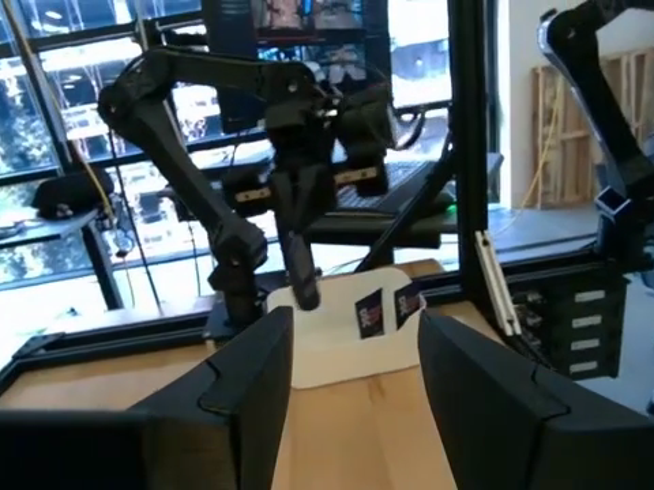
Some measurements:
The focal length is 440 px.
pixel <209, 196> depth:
623mm
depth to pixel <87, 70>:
2908mm
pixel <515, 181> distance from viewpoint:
3367mm
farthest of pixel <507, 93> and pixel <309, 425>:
pixel <507, 93>
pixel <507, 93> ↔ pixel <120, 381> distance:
3263mm
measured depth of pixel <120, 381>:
615mm
